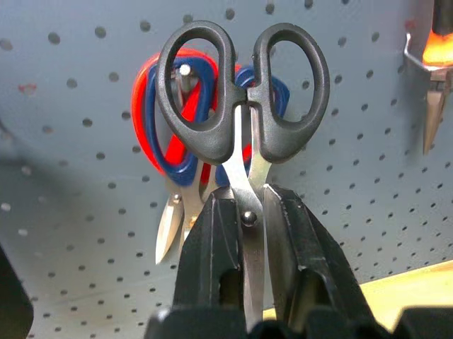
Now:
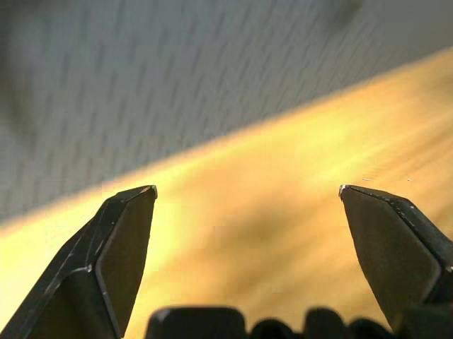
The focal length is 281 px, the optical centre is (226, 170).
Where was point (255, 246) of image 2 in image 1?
out of view
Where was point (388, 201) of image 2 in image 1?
on the gripper
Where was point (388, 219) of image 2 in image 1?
on the gripper
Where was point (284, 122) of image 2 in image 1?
[407, 276]
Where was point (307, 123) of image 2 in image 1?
[433, 281]
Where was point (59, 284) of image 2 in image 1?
on the gripper
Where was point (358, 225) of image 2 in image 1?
on the gripper
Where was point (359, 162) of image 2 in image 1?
out of view
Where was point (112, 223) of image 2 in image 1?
on the gripper
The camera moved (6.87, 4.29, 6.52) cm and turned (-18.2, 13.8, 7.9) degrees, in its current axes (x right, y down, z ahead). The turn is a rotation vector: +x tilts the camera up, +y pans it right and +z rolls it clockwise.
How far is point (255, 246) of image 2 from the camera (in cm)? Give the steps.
Same point in image 1: out of view, so can't triangulate
Depth ~ 23.6 cm
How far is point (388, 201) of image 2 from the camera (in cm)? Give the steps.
Same point in image 1: it moves with the camera, so can't triangulate
Depth ~ 8.0 cm
